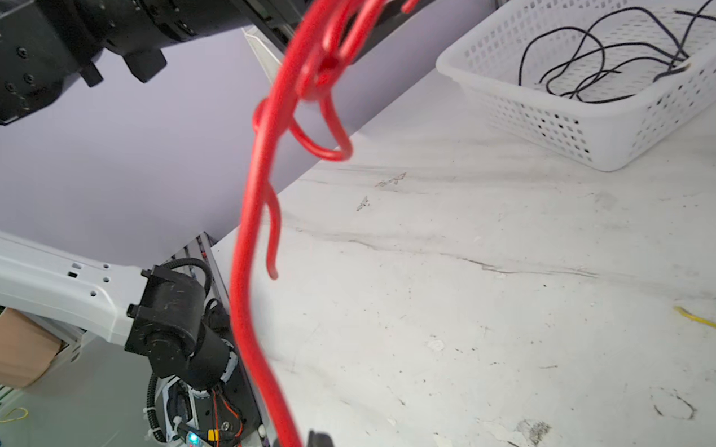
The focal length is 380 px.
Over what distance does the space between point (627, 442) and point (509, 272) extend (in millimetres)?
156

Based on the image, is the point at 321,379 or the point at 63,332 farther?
the point at 63,332

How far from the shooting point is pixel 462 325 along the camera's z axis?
0.385m

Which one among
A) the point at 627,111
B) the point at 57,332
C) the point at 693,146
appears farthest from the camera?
the point at 57,332

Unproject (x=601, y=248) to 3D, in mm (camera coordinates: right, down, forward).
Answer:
(219, 23, 390)

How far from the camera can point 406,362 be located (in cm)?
37.9

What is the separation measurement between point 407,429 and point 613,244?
0.245 metres

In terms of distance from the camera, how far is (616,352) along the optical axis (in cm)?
32.7

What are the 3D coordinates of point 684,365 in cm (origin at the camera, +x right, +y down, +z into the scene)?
(22.7, 9.5, 30.8)

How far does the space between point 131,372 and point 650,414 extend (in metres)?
0.584

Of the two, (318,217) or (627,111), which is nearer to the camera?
(627,111)

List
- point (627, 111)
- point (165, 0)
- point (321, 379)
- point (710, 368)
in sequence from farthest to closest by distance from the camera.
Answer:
point (321, 379), point (627, 111), point (710, 368), point (165, 0)

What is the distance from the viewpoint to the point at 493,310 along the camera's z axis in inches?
15.16

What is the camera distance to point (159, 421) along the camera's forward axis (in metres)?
0.436

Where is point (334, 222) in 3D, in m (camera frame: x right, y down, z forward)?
(-0.039, -0.001, 0.567)

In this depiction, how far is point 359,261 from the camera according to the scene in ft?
1.616

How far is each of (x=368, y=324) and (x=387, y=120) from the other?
39.0cm

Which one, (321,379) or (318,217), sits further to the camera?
(318,217)

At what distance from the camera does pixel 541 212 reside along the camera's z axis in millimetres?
442

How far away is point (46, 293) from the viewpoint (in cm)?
30.8

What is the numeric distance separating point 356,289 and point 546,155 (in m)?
0.270

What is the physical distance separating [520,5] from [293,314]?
1.586 ft

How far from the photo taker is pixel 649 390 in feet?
0.994
